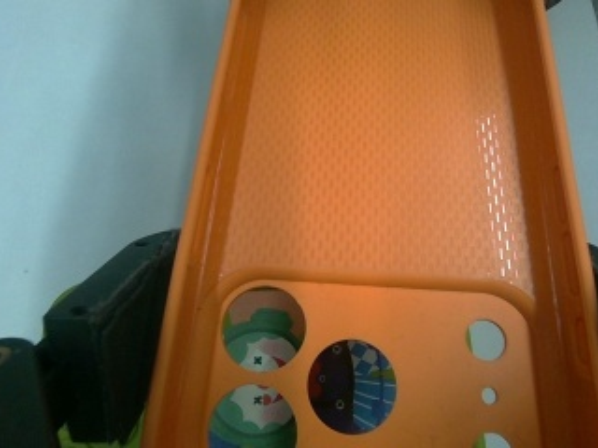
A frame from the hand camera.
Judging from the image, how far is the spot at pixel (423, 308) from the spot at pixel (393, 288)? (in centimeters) 0.7 cm
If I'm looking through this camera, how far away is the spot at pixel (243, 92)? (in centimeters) 9.2 cm
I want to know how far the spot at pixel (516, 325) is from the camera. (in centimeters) 7.2 cm
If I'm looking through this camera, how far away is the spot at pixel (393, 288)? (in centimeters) 7.6 cm
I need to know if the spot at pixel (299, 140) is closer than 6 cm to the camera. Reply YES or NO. NO
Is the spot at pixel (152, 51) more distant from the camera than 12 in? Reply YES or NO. NO
